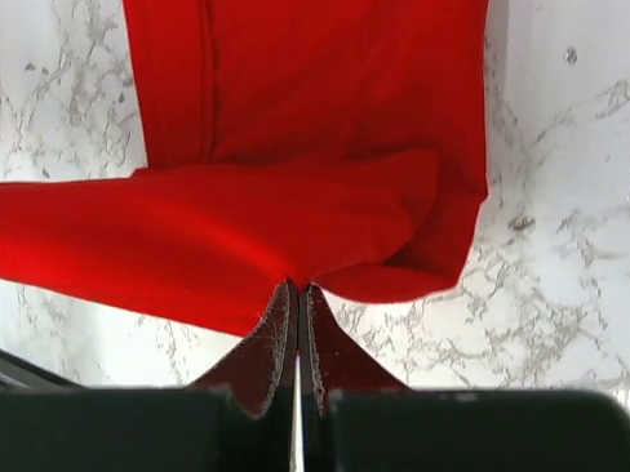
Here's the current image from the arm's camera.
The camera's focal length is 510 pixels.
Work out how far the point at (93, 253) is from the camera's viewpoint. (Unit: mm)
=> 196
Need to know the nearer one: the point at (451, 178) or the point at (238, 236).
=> point at (238, 236)
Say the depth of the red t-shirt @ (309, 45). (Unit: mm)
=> 285
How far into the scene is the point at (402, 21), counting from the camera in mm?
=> 258
